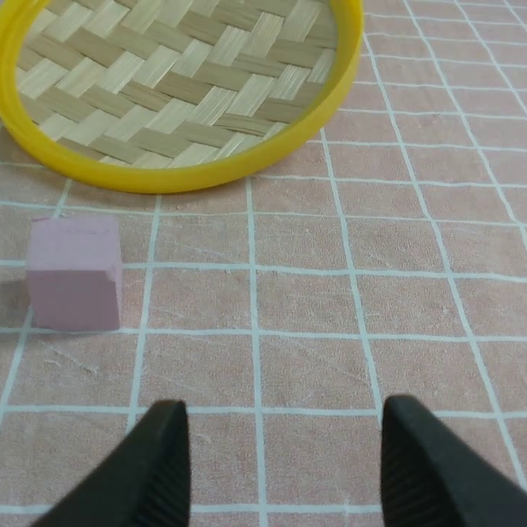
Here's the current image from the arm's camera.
Which is farther from the spot the photo was taken from, the basket located at (159, 94) or the small pink cube located at (75, 257)?
A: the basket
B: the small pink cube
A
open gripper how much for the small pink cube located at (75, 257)?
A: 3.6 centimeters
B: 7.7 centimeters
A
